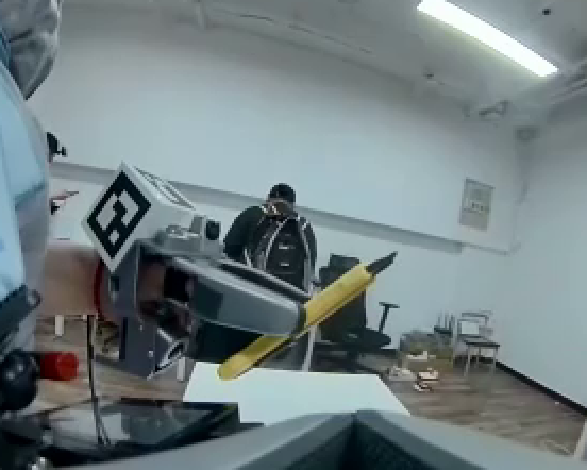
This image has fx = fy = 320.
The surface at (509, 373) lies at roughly 303 cm from the camera.
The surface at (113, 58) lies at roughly 291 cm from the camera.
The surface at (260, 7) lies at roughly 278 cm from the camera.
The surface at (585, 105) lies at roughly 256 cm from the camera.
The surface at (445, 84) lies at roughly 313 cm from the camera.
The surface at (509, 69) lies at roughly 262 cm from the camera.
